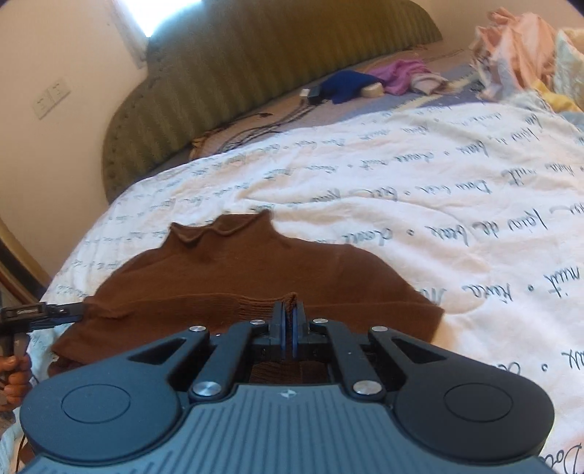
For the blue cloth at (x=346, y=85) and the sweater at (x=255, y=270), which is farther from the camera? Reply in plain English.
The blue cloth is the farther one.
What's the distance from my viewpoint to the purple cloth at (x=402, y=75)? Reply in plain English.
The depth is 633 mm.
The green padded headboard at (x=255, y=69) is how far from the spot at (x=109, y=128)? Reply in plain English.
Somewhere around 610 mm.
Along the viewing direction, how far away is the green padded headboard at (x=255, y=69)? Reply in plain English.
Maybe 919 mm.
